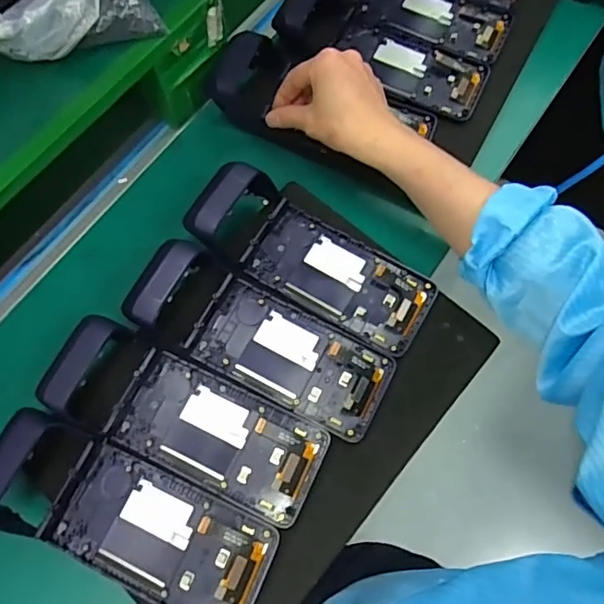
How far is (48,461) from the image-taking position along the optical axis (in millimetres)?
415

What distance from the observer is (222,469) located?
410 mm

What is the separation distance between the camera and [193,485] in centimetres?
40.2

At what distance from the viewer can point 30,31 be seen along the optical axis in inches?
15.23

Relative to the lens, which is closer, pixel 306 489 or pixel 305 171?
pixel 306 489

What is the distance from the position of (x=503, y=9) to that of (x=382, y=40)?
5.30 inches

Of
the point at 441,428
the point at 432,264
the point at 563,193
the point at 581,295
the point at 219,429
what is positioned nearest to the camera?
the point at 581,295

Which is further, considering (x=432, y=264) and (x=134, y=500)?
(x=432, y=264)

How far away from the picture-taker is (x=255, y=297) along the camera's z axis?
1.499 feet

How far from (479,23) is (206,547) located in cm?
56.3

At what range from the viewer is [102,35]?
415 millimetres

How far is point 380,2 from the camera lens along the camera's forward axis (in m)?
0.55

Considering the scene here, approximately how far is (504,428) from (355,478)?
548 millimetres

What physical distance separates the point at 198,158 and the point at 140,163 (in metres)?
0.06

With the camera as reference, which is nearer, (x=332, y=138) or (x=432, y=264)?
(x=332, y=138)

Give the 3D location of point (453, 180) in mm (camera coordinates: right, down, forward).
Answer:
(121, -97, 411)

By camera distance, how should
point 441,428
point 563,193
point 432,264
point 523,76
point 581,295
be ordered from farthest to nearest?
point 441,428, point 563,193, point 523,76, point 432,264, point 581,295

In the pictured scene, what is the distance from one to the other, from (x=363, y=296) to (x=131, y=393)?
0.707 ft

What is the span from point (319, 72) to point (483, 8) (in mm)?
243

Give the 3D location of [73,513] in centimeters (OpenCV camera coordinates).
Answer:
(-17.8, 16.5, 40.0)

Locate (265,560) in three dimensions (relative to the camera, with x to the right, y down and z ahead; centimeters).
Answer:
(-2.7, 19.1, 37.9)

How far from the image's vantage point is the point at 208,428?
41.9cm

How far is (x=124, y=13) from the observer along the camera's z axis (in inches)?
16.09
